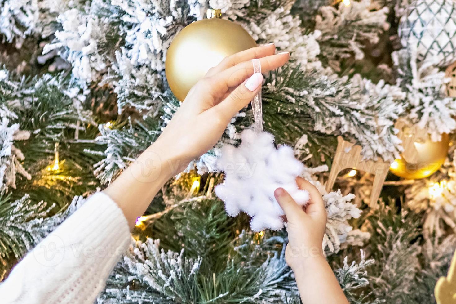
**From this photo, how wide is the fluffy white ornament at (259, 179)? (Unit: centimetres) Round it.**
I'd put it at 10 centimetres.

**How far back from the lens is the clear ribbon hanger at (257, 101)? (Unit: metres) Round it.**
Approximately 0.48 metres.

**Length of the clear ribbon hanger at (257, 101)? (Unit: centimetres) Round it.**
Looks like 8 centimetres.

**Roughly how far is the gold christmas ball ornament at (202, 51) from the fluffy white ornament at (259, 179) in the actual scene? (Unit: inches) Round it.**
That's roughly 6 inches.

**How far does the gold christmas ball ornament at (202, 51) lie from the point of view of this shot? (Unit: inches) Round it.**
Close to 18 inches.

